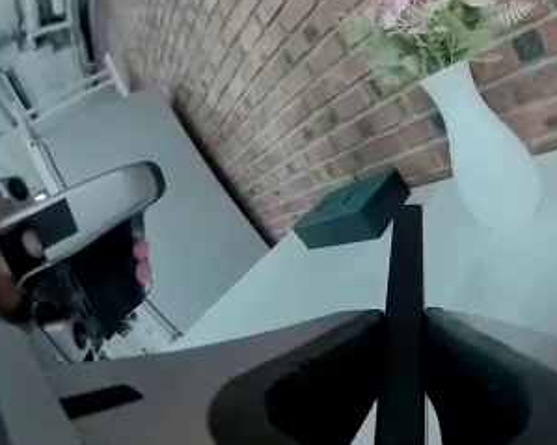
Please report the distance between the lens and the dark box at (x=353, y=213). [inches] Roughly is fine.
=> ~20 in
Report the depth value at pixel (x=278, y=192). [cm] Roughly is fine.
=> ~110 cm
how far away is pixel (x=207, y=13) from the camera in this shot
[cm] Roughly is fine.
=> ~78 cm
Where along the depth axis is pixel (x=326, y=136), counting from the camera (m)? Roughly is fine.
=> ~0.71 m
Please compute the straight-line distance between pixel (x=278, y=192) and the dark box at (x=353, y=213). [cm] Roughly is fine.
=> ~62 cm
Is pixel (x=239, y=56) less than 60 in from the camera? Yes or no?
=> Yes
